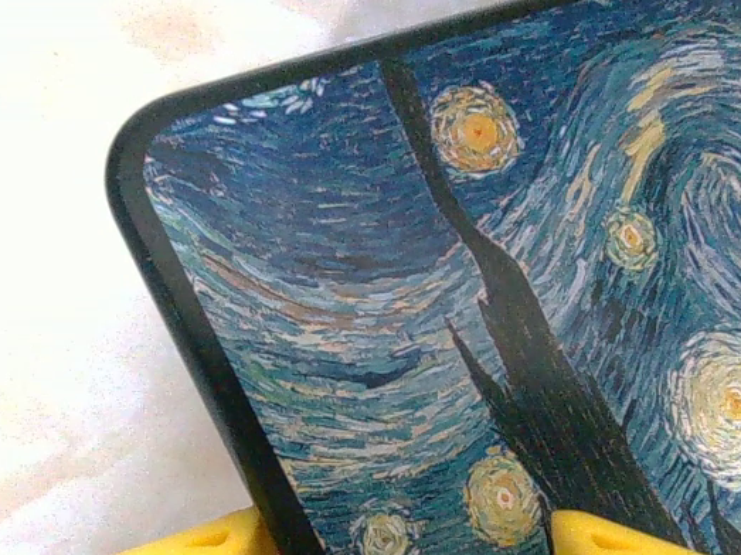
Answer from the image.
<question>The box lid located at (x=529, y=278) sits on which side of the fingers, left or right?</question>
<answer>right</answer>
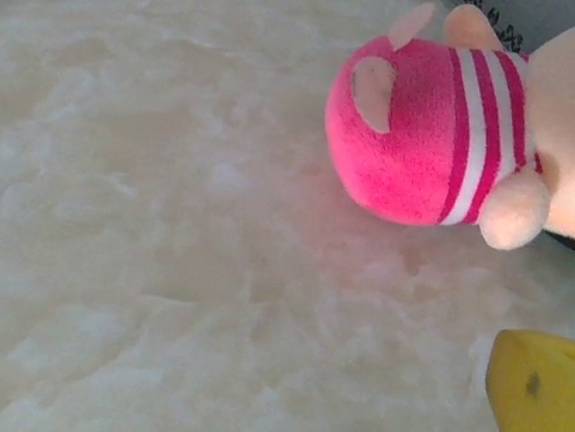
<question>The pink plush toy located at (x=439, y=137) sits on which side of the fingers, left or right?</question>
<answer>right</answer>
